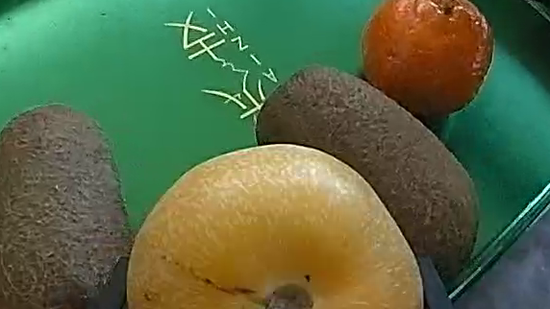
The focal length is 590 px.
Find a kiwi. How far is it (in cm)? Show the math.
Position in the image: (326, 110)
Endpoints: (278, 86), (476, 233)
Size in pixels = sqrt((476 - 278)^2 + (233 - 86)^2) = 247 px
Actual size ≈ 7.1 cm
Depth = focal length * actual size / size in pixels = 590 * 7.1 / 247 = 17.0 cm
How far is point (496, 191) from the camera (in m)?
0.192
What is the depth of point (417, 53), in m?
0.185
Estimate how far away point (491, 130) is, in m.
0.208
